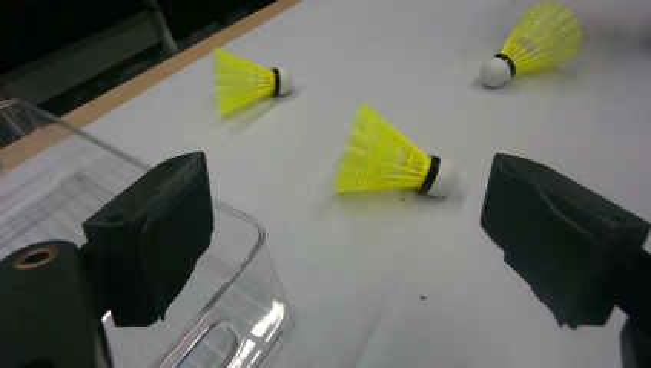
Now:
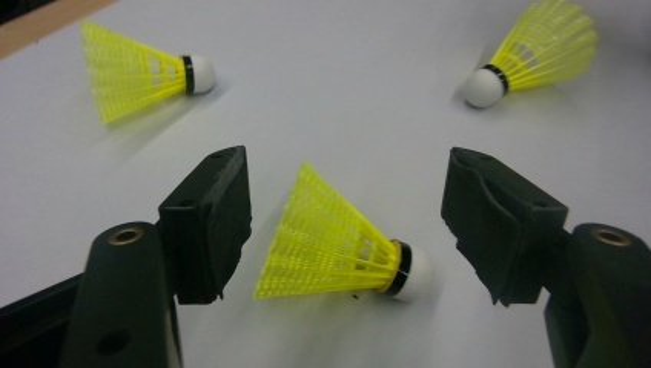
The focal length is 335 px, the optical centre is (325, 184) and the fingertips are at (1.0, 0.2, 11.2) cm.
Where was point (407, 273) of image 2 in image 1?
[436, 174]
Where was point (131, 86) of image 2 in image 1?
[241, 85]
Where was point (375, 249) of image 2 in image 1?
[413, 161]
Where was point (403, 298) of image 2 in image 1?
[434, 193]
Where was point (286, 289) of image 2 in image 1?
[352, 186]
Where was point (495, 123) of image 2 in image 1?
[508, 97]
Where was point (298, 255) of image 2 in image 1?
[359, 164]
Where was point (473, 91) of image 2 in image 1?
[487, 74]
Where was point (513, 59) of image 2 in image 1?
[516, 47]
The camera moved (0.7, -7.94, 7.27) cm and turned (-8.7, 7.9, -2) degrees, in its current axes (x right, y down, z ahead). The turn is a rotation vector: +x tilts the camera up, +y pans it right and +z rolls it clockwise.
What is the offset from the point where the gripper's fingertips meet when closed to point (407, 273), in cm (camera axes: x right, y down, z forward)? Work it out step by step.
Match in image 1: (436, 174)
Lens distortion: small
Corrected for the turn = (436, 174) rotated by (8.7, -7.9, 2) degrees = (389, 127)
Parallax in y = 127 − 273 = -146 px
Pixels from centre = 127 − 184 = -57 px
Depth = (focal length × move down − pixels from centre × move ahead) / parallax = (335 × (-7.94) − (-57) × 7.27) / (-146) = (-2659.9 − (-414.39)) / (-146) = -2245.51 / (-146) = 15.4 cm
Right of the camera = (x − centre x) × depth / focal length = (407 − 325) × 15.4 / 335 = 3.8 cm
Down from the camera = (y − centre y) × depth / focal length = (273 − 184) × 15.4 / 335 = 4.1 cm
From the fingertips = (right, down, depth) − fingertips = (3.8, 4.1, 15.4) − (1.0, 0.2, 11.2) = (2.8, 3.9, 4.2) cm
If I closed now, would that point be between the fingertips? no
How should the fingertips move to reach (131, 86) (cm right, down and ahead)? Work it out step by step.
Match in image 1: (241, 85)
Lens distortion: small
Corrected for the turn = (241, 85) rotated by (8.7, -7.9, 2) degrees = (188, 16)
Parallax in y = 16 − 86 = -70 px
Pixels from centre = 16 − 184 = -168 px
Depth = (focal length × move down − pixels from centre × move ahead) / parallax = (335 × (-7.94) − (-168) × 7.27) / (-70) = (-2659.9 − (-1221.36)) / (-70) = -1438.54 / (-70) = 20.6 cm
Right of the camera ≈ -12.1 cm
Down from the camera ≈ -6.1 cm
From the fingertips = (right, down, depth) − fingertips = (-12.1, -6.1, 20.6) − (1.0, 0.2, 11.2) = (-13.1, -6.3, 9.4) cm
If I closed now, would that point be between the fingertips? no
